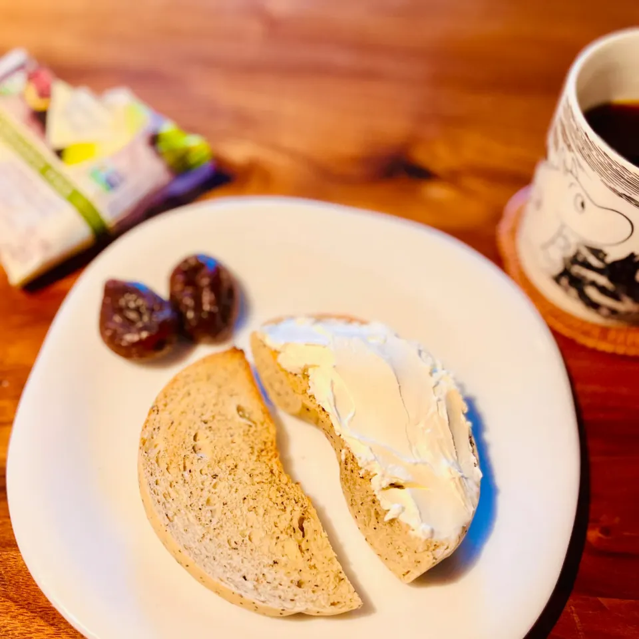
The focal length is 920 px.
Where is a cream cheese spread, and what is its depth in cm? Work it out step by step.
Location: (390, 417)
Edge pixels: (310, 317), (470, 519)
Apparent size = √((470 - 310)² + (519 - 317)²) = 258 px
True size ≈ 8.7 cm
Distance from the camera = focal length × true size / apparent size = 920 × 8.7 / 258 = 31.0 cm
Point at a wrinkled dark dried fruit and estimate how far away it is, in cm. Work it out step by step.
Location: (204, 298)
Edge pixels: (193, 255), (215, 341)
Apparent size = √((215 - 193)² + (341 - 255)²) = 89 px
True size ≈ 3.4 cm
Distance from the camera = focal length × true size / apparent size = 920 × 3.4 / 89 = 35.1 cm
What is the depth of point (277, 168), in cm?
41.7
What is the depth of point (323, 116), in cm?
43.5
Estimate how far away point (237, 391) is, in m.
0.344
